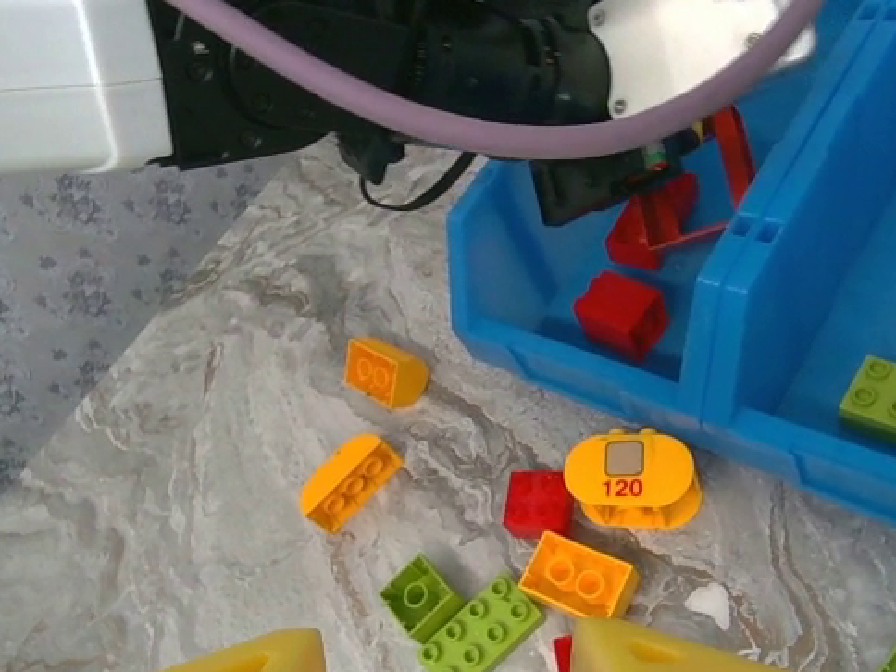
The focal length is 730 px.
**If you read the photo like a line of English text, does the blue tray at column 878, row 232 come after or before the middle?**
after

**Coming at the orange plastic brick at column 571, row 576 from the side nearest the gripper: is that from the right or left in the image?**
left

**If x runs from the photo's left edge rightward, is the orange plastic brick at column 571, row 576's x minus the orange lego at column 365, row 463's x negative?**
no

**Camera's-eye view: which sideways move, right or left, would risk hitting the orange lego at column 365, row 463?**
left

